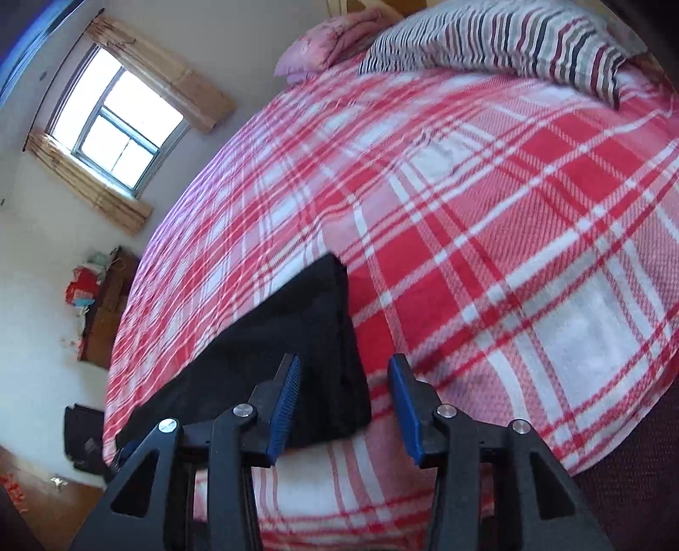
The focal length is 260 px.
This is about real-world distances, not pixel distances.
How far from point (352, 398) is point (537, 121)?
0.797ft

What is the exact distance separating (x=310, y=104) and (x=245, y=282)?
0.522 metres

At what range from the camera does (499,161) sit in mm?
143

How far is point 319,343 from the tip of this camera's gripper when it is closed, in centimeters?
2.8

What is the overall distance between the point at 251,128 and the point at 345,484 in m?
1.141

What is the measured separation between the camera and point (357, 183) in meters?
0.244

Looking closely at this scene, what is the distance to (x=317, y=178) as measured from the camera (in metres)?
0.307

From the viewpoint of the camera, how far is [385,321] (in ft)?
0.489

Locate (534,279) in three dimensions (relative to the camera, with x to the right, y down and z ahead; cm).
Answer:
(8.8, -0.5, 9.7)

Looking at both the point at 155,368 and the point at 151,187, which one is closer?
the point at 155,368

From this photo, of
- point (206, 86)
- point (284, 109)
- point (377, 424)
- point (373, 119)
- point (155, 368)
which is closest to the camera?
point (377, 424)

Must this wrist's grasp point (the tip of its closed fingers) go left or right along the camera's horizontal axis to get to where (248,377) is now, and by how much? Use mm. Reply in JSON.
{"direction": "left", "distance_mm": 78}

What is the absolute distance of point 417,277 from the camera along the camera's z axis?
0.487ft

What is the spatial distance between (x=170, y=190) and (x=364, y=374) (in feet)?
8.249

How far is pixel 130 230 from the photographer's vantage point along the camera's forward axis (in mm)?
1818

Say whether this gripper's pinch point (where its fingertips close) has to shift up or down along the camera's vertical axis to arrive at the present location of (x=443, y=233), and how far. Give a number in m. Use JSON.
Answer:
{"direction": "up", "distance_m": 0.071}

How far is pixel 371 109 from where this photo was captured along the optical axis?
330mm

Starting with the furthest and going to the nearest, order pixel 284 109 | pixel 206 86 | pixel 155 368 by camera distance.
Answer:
pixel 206 86 > pixel 284 109 > pixel 155 368

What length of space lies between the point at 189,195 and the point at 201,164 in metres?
1.213

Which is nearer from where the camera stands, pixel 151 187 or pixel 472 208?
pixel 472 208

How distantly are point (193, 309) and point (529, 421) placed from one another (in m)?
0.440

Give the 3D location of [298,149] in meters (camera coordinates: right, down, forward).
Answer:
(-0.079, -0.246, 0.408)

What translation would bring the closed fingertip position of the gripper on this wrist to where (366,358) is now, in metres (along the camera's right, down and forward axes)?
(0.012, 0.003, 0.016)

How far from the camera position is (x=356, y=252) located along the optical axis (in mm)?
196

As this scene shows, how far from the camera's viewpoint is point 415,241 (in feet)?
0.535

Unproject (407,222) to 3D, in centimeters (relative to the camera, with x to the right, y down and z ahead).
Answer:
(4.5, -4.7, 17.6)

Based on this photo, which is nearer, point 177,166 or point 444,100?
point 444,100
